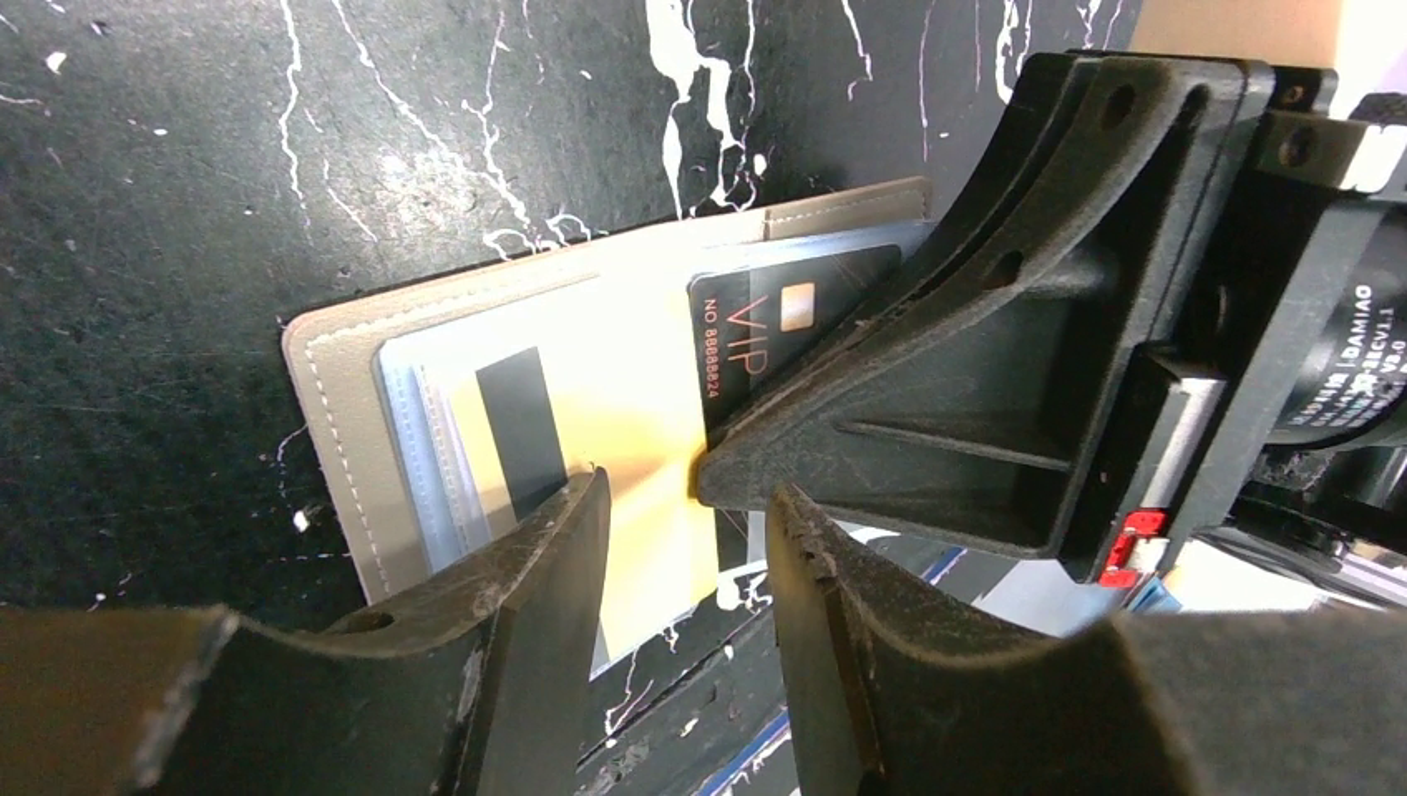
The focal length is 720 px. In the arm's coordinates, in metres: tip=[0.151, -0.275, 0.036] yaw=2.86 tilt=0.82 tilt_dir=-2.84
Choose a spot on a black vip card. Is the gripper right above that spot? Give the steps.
Black vip card: pixel (764, 307)
Where the gripper would land: (625, 456)
Error right in the picture: about 0.040 m
Error up in the picture: about 0.026 m
Picture right, in the arm's axes = (cos(yaw), sin(yaw)) = (cos(2.86), sin(2.86)) = (-0.961, 0.278)
Picture up, in the arm's axes = (-sin(yaw), cos(yaw)) = (-0.278, -0.961)
Move = error right * picture right + error up * picture up = 0.040 * (-0.961, 0.278) + 0.026 * (-0.278, -0.961) = (-0.046, -0.014) m
New position = tip + move = (0.151, -0.275) + (-0.046, -0.014) = (0.105, -0.289) m
Length of the move = sqrt((-0.046)^2 + (-0.014)^2) = 0.048 m
Lined up (within 0.02 m)? 0.048 >= 0.02, so no
